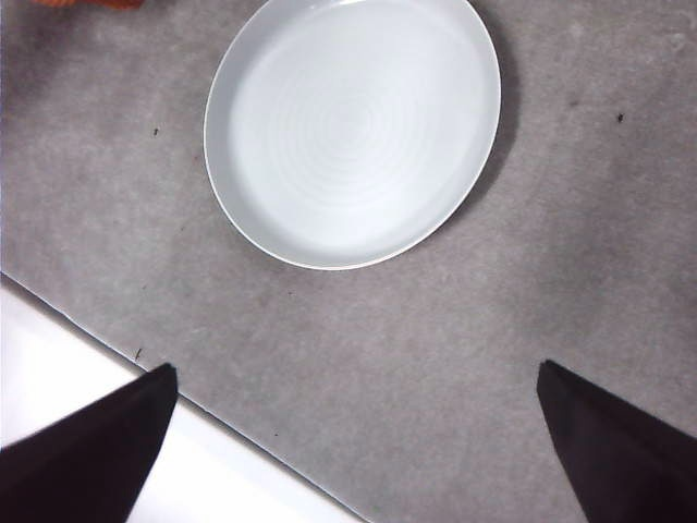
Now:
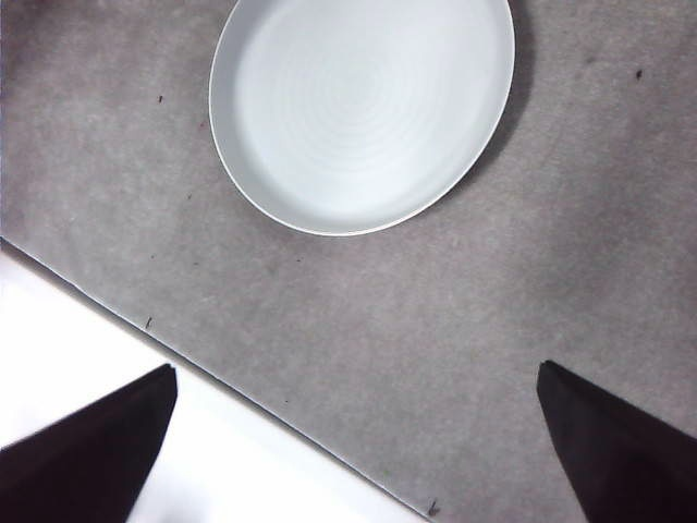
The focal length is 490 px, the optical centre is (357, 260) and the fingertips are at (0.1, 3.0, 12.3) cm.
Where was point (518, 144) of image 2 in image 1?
[505, 183]
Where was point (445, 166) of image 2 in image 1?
[436, 201]
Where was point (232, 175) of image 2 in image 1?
[225, 208]
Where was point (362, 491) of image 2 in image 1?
out of view
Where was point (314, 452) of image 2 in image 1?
[303, 487]
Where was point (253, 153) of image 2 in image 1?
[246, 187]
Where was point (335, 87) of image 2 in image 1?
[328, 123]
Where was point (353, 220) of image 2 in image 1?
[344, 254]
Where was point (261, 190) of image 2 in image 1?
[254, 223]
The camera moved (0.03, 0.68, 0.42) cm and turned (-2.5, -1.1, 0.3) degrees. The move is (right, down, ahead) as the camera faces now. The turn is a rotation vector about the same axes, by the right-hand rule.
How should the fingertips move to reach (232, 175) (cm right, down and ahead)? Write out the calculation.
Match in image 1: (225, 208)
Lens distortion: small, but there's too little parallax to triangulate reliably
Depth by eye ≈ 30.3 cm
Right of the camera = (x - centre x) · depth / focal length = (232 - 357) · 30.3 / 490 = -7.7 cm
Down from the camera = (y - centre y) · depth / focal length = (175 - 260) · 30.3 / 490 = -5.3 cm
Offset = (right, down, depth) - fingertips = (-7.7, -5.3, 30.3) - (0.1, 3.0, 12.3) = (-7.8, -8.3, 18.0) cm
Between the fingers? no
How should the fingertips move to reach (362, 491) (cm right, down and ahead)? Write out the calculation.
Match in image 1: out of view, so can't triangulate
Depth by eye ≈ 28.0 cm
Right of the camera = (x - centre x) · depth / focal length = (362 - 357) · 28.0 / 490 = 0.3 cm
Down from the camera = (y - centre y) · depth / focal length = (491 - 260) · 28.0 / 490 = 13.2 cm
Offset = (right, down, depth) - fingertips = (0.3, 13.2, 28.0) - (0.1, 3.0, 12.3) = (0.2, 10.2, 15.7) cm
Between the fingers? no
